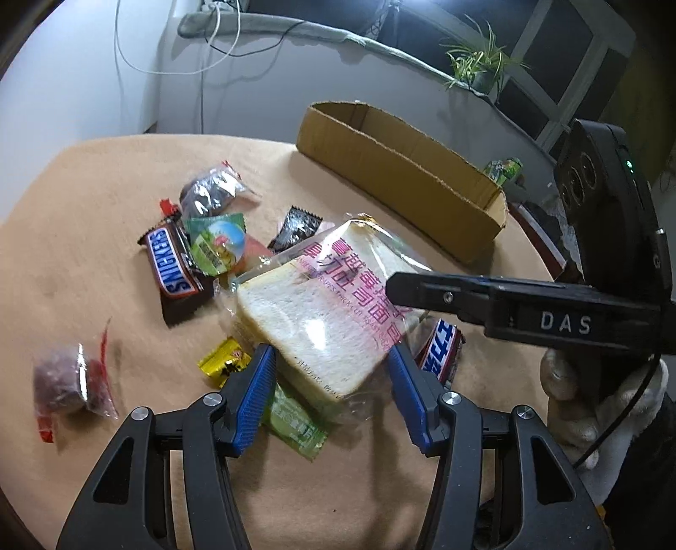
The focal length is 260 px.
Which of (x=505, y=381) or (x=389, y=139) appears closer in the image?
(x=505, y=381)

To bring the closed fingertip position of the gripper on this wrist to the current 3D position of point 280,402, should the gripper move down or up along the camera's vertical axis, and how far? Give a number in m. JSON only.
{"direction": "down", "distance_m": 0.027}

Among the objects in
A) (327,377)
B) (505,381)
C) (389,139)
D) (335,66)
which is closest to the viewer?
(327,377)

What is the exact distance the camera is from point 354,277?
140 mm

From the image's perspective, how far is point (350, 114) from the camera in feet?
1.114

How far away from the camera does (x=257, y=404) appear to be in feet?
0.275

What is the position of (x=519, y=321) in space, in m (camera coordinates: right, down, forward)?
(0.062, 0.014, 0.070)

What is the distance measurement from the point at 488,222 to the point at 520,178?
87.2 centimetres

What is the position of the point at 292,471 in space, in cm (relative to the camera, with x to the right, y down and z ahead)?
(-2.1, 9.9, 10.7)

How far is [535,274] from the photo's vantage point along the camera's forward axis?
0.330 metres

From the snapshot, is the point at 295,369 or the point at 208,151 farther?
the point at 208,151

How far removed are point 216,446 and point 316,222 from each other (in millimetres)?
176

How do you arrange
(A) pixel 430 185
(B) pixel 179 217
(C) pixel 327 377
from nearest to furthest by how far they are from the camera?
(C) pixel 327 377, (B) pixel 179 217, (A) pixel 430 185

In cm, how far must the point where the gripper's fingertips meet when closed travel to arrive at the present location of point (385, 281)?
4.8

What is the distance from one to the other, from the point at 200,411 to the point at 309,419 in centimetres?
7.2

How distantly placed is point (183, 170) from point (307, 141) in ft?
0.484

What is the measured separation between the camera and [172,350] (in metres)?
0.123

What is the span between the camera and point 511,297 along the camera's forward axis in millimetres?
71

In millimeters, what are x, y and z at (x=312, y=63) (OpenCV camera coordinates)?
(-52, -548, 487)

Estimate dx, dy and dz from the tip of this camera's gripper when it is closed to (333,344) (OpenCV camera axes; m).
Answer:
(0.000, -0.006, -0.017)

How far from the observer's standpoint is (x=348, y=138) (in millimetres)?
243

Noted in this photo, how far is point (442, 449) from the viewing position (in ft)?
0.197

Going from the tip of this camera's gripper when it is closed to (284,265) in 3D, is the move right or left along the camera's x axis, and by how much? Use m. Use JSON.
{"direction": "left", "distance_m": 0.024}

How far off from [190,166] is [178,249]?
5.53 inches

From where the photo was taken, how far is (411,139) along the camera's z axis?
1.163 feet

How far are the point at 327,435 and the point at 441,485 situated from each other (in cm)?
9.5
